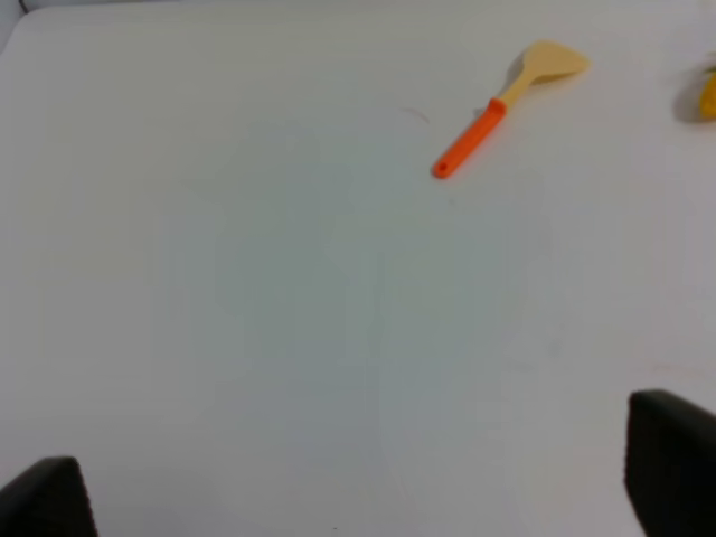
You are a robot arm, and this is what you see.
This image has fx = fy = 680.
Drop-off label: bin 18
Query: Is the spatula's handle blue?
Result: No, it's orange-red.
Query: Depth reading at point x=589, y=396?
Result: 0.401 metres
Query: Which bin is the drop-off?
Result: The drop-off is bin 18.
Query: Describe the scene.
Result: A mostly empty pale, whitish surface is seen from above, with a spatula lying near the top. Part of a yellow object shows at the right edge, and dark gripper fingers appear in the two lower corners.
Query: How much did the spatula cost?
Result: Can't tell from the photo.
